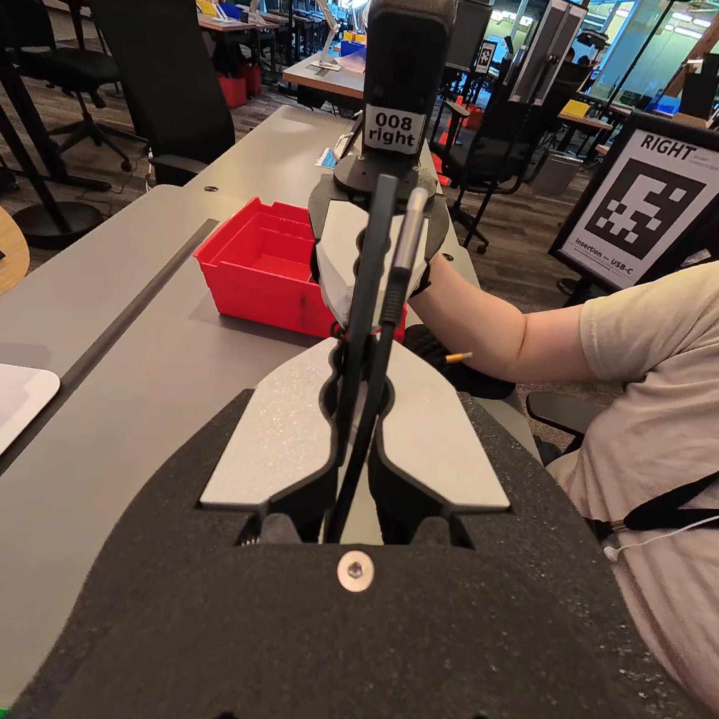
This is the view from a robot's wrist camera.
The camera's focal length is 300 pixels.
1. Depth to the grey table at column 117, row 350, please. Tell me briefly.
Close to 38.9 centimeters.
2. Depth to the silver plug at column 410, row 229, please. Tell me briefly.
Close to 10.3 centimeters.
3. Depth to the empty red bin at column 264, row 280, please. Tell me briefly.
Close to 39.2 centimeters.
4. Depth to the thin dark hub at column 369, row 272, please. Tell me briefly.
Close to 11.3 centimeters.
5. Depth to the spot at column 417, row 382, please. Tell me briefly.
Close to 9.8 centimeters.
